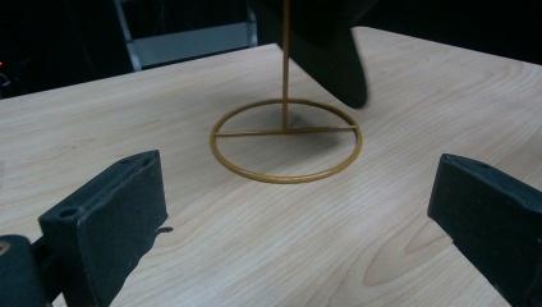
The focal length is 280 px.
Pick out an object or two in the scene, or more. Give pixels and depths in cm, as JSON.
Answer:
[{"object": "gold stand", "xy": [285, 137], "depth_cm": 29.3}]

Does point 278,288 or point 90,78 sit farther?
point 90,78

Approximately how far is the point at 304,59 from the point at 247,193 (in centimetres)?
13.6

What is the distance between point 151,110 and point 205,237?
0.23 m

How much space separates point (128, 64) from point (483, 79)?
1.67 meters

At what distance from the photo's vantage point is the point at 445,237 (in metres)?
0.19

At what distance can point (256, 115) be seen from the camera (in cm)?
33.5

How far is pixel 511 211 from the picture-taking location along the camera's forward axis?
0.212 feet

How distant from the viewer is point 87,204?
60 millimetres

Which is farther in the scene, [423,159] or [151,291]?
[423,159]

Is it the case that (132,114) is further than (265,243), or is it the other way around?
(132,114)

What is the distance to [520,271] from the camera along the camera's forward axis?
2.51 inches

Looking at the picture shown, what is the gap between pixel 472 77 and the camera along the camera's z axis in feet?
1.36

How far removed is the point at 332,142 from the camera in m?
0.28

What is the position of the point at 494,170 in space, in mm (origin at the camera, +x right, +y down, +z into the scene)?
(63, 5, 76)

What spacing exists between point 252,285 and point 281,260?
0.03 meters

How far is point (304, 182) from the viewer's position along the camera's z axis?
23.6 centimetres

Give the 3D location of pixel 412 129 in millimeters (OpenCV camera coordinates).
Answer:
(155, -25, 299)
